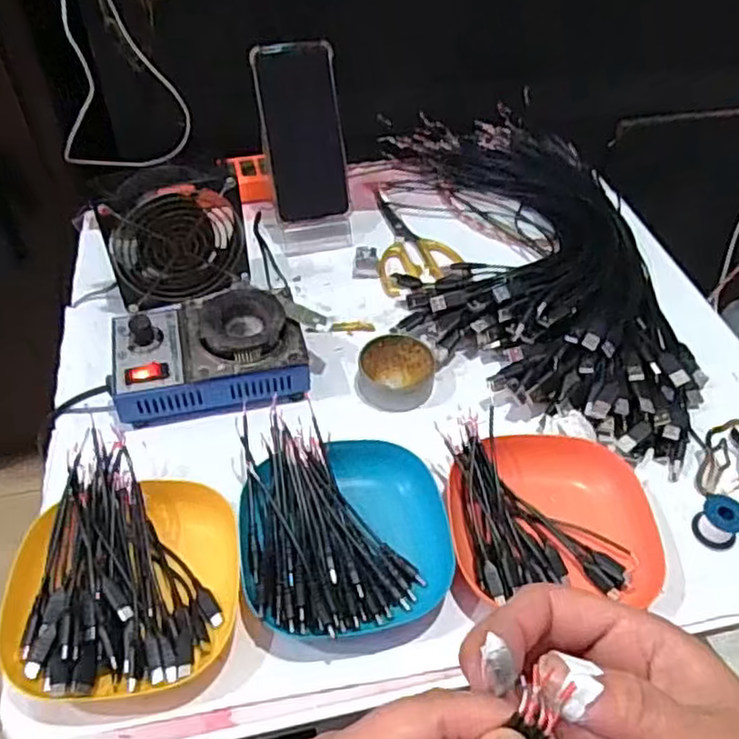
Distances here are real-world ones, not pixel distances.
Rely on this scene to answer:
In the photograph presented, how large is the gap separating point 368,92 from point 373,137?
0.05 meters

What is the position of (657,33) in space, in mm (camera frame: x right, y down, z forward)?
(329, -384, 768)

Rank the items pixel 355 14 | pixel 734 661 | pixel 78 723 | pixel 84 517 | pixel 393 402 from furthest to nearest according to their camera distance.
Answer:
pixel 734 661
pixel 355 14
pixel 393 402
pixel 84 517
pixel 78 723

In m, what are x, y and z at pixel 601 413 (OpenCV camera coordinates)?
(0.177, 0.033, 0.513)

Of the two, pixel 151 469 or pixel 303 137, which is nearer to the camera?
pixel 151 469

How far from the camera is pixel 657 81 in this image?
79.6 cm

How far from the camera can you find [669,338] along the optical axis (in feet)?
1.97

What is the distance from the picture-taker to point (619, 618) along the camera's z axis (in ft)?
0.80

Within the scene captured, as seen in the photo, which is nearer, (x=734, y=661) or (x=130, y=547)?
(x=130, y=547)

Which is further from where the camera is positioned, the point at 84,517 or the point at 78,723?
the point at 84,517

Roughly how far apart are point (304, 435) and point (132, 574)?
145mm

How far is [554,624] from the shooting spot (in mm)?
247

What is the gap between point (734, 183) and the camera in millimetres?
1153

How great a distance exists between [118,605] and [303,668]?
119mm

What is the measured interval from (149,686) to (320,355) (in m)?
0.29

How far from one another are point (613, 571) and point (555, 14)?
2.001 ft

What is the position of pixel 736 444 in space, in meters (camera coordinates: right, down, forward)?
(0.293, 0.059, 0.534)

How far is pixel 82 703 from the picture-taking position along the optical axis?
0.38 meters

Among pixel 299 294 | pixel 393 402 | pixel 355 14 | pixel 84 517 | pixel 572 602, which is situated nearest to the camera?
pixel 572 602

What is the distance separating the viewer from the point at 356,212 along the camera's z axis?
0.74m

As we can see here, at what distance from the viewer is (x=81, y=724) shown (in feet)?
1.26

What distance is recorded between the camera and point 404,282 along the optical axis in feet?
2.10

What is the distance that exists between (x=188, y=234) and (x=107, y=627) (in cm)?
33.0
